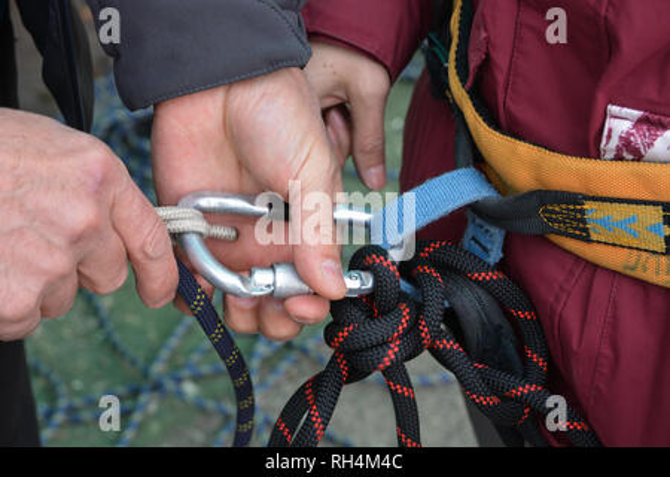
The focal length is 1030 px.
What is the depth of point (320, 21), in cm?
63.6
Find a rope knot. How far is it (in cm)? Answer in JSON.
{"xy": [375, 319], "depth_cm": 55.9}
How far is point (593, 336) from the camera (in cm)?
51.6
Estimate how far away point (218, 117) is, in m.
0.619
